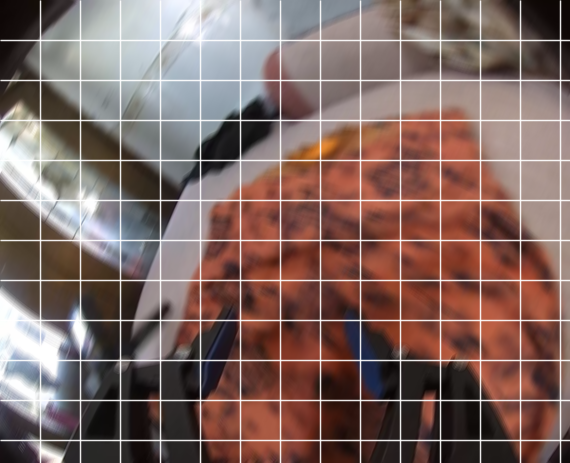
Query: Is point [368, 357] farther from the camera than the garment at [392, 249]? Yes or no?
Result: No
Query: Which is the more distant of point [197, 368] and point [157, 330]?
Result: It would be point [157, 330].
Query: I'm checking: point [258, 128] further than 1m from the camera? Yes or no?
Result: No
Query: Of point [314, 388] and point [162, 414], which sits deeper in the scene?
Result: Point [314, 388] is further away.
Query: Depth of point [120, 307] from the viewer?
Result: About 0.750m from the camera.
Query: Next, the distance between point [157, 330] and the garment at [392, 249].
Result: Approximately 0.431m.
